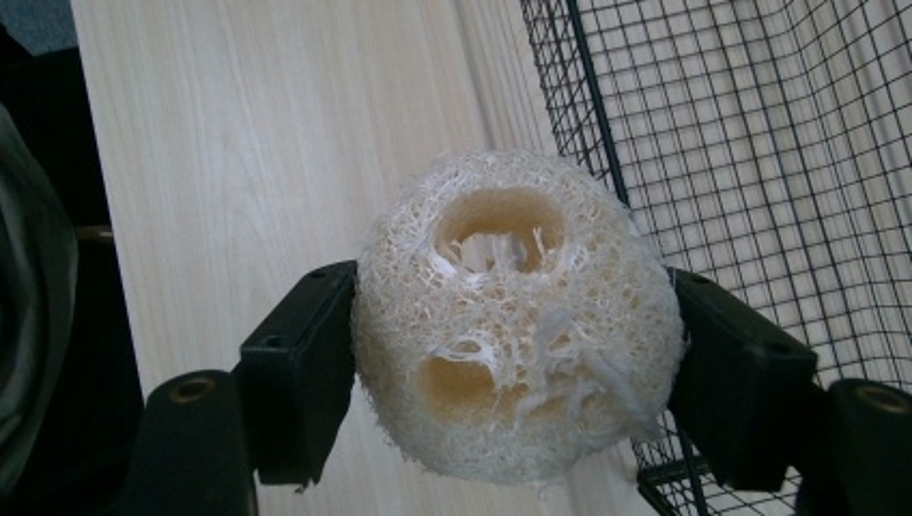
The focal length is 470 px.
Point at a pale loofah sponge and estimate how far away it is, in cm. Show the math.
Pixel: (517, 327)
Endpoints: (435, 163), (575, 458)
Apparent span = sqrt((575 - 435)^2 + (458 - 163)^2) = 327 px
Physical span ≈ 5.1 cm
Distance from the camera = focal length * physical span / apparent span = 470 * 5.1 / 327 = 7.3 cm
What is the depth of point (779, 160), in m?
0.255
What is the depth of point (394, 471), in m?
0.242
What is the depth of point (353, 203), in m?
0.254
